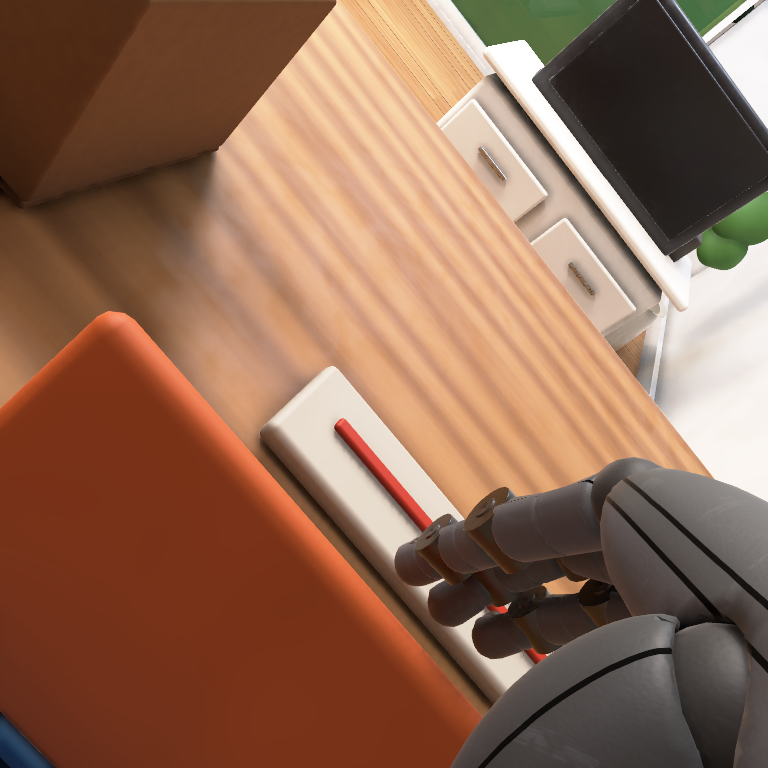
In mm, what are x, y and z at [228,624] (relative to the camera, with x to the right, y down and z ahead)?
(-33, 50, 149)

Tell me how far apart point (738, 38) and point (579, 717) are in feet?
12.50

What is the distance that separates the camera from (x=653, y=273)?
2.08m

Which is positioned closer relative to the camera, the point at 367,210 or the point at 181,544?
the point at 181,544

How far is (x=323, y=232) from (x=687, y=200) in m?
1.97

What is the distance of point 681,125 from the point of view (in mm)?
2004

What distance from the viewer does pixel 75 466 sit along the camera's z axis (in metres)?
0.14

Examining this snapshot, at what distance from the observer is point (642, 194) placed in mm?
2122

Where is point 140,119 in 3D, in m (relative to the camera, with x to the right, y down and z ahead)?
(-0.093, -0.101, 0.271)

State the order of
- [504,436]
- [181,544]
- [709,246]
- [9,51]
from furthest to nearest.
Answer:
[709,246], [504,436], [9,51], [181,544]

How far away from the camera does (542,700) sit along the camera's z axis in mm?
76

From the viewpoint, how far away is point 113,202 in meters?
0.30

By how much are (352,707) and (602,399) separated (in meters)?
0.46

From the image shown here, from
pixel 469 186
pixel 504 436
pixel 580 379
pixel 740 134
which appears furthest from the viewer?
pixel 740 134

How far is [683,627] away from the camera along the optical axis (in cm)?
8.2

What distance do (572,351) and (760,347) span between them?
221.9cm

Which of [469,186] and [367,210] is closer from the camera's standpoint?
[367,210]

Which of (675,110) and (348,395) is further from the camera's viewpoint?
(675,110)

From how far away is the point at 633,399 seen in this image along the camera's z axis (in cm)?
61.6

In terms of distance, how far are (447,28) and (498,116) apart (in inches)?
69.48

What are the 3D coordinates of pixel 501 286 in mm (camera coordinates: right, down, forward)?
(89, -74, 539)

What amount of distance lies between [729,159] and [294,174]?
6.403 ft

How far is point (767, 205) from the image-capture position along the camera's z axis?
2484 mm
